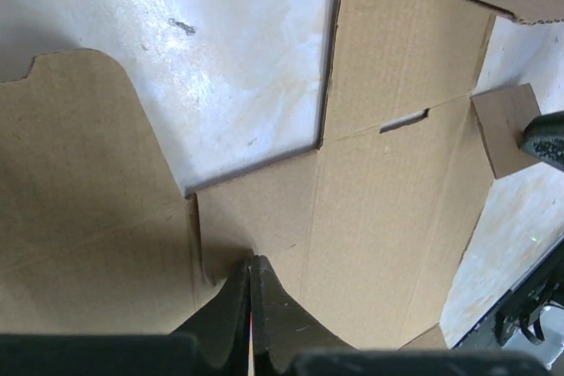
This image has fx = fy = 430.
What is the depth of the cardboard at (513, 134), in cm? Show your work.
Real span ≈ 3.9 cm
Opposite edges: (501, 89), (523, 168)
Span in the image = √((523 - 501)² + (168 - 89)²) = 82 px
Depth = focal length × real span / span in the image = 430 × 3.9 / 82 = 20.5 cm
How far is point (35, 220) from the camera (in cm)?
9.9
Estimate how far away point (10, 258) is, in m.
0.10
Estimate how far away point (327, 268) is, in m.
0.19
